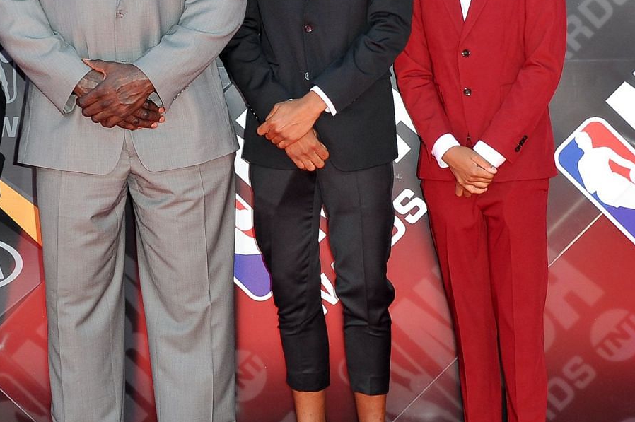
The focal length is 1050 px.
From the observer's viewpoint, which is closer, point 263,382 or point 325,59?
point 325,59

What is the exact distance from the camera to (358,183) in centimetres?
296

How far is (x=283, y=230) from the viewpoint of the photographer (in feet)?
9.81

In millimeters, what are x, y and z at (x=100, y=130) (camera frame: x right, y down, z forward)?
(-568, -210, 2702)

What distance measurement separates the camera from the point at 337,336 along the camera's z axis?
351 cm

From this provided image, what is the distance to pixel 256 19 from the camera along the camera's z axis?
2956 mm

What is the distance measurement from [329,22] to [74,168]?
817mm

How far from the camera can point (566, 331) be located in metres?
3.55

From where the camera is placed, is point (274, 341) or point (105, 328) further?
point (274, 341)

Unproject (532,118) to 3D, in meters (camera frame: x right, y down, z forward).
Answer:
(0.58, -0.26, 2.95)

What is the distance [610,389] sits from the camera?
357 centimetres

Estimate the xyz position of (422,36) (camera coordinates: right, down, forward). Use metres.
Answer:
(0.30, -0.51, 3.07)

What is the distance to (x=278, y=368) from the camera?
3.51 m

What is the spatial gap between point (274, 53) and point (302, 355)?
0.87 metres

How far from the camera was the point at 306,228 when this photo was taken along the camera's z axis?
3.01 m

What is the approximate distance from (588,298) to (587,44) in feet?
2.70

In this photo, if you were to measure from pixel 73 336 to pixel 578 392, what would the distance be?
1700 mm

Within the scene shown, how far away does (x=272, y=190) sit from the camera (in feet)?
9.77

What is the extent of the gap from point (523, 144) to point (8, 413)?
72.8 inches

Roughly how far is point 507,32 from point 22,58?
52.6 inches

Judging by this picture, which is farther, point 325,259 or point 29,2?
point 325,259
